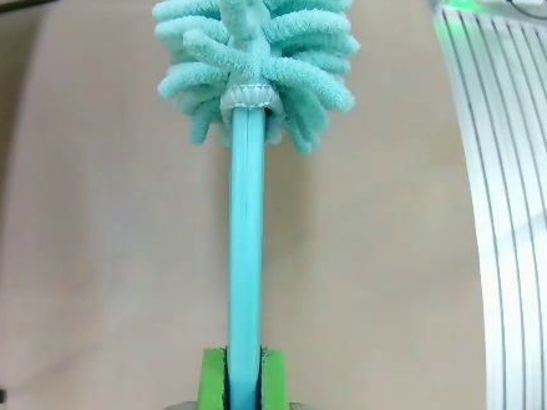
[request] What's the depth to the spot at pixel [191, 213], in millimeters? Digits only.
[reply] 346
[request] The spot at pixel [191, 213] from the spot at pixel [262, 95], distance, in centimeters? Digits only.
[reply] 23.4
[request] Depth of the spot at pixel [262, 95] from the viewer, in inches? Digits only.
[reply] 4.9
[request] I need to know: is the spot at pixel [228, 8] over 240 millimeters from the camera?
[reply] no
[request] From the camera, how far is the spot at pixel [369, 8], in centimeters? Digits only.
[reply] 43.1
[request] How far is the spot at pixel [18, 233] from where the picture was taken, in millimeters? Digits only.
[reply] 332
